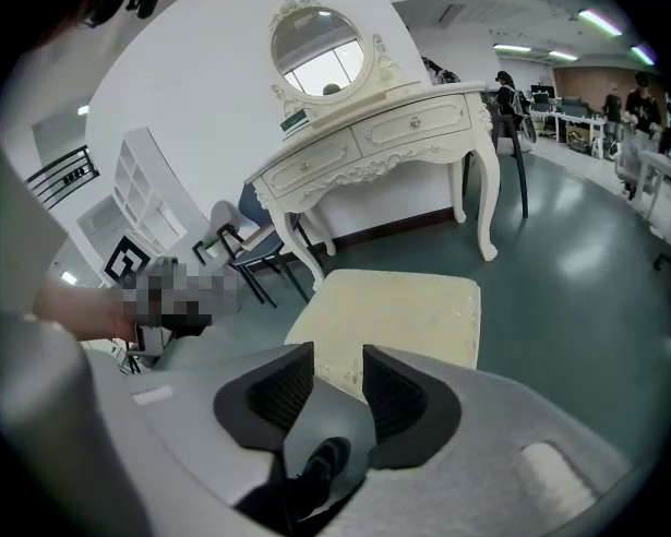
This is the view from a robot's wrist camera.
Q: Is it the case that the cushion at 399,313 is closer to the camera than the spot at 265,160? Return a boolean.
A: true
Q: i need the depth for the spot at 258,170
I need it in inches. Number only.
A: 22.4
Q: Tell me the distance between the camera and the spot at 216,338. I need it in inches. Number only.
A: 47.3
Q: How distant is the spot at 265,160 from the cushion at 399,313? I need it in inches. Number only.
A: 26.3
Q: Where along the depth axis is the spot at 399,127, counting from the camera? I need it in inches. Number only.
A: 16.1
